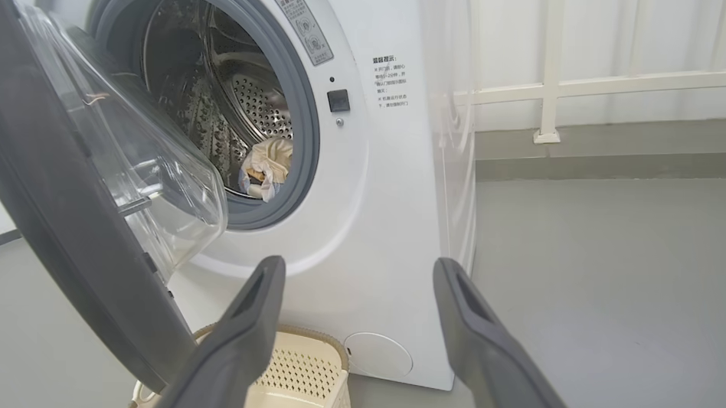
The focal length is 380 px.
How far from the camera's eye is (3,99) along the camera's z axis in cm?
17.4

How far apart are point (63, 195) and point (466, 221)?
0.606 meters

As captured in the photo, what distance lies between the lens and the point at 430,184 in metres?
0.411

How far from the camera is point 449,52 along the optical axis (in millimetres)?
474

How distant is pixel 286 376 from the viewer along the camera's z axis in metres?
0.635

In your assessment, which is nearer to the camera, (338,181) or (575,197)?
(338,181)

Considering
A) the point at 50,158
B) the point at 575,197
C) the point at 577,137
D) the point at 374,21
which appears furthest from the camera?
the point at 577,137

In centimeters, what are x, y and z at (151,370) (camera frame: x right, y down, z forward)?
(-14.9, 11.7, 24.8)

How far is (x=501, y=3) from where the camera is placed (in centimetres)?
125.1

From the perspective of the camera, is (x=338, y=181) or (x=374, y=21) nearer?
(x=374, y=21)

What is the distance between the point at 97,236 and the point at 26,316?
3.926 feet

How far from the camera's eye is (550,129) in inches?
50.44

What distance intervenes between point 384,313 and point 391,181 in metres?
0.209

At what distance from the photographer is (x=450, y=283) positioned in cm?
9.5

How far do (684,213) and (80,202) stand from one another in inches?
47.36

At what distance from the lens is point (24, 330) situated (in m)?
0.951

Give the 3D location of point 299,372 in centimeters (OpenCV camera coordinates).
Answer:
(-10.8, 28.5, 61.5)
